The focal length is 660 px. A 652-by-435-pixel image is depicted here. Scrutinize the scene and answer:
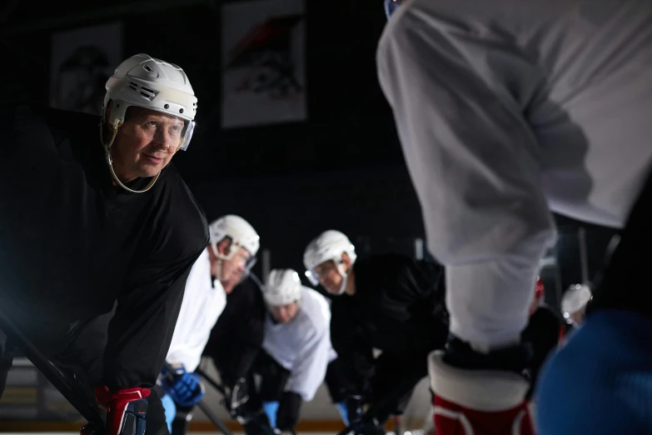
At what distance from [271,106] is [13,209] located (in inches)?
250

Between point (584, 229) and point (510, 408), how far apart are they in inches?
243

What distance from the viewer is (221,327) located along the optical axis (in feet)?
15.2

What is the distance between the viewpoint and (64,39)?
866 cm

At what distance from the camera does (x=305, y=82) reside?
7906 mm

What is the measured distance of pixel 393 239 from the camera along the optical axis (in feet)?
22.8

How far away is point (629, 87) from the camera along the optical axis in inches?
22.7

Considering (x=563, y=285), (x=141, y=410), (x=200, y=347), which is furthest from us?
(x=563, y=285)

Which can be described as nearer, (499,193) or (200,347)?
(499,193)

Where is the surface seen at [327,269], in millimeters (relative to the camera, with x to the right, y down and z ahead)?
(10, 321, 4055)

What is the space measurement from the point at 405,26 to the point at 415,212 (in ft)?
21.7

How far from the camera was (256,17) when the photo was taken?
797 cm

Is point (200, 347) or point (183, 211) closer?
point (183, 211)

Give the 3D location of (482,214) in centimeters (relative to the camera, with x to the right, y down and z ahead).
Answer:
(14, 0, 57)

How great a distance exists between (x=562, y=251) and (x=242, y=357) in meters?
3.40

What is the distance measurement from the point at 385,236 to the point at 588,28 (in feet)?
21.8

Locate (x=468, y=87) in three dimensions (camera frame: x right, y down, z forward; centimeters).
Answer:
(13, -12, 59)

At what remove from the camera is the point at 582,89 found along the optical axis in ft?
1.95

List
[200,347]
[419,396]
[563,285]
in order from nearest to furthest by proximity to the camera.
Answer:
[419,396], [200,347], [563,285]

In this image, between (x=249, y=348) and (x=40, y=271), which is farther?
(x=249, y=348)

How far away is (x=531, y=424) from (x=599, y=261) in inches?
240

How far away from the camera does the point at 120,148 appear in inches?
67.0

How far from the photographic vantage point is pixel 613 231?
243 inches
